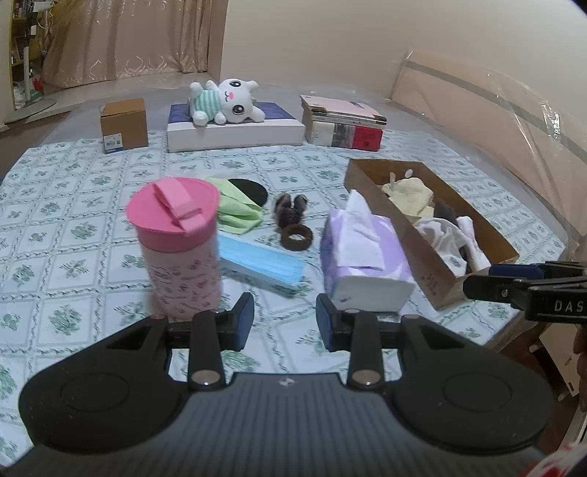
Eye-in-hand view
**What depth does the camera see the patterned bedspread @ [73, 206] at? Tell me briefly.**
Close to 0.403 m.

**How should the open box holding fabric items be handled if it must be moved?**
It should be supported from below and kept level so that its contents do not spill out.

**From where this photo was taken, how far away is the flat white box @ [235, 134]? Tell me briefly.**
I'd say 0.640 m.

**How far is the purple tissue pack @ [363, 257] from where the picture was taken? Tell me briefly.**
Approximately 0.305 m.

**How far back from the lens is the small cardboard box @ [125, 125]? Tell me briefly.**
It's roughly 0.562 m from the lens.

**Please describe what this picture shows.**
The picture shows a black gripper facing a surface with a floral-patterned covering, on which various boxes, cloths, a pink cylindrical container and a plush toy are arranged.

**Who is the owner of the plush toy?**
The owner of the plush toy cannot be determined from the photo.

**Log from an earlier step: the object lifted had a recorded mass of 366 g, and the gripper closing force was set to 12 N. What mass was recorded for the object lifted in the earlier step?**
It was 366 g.

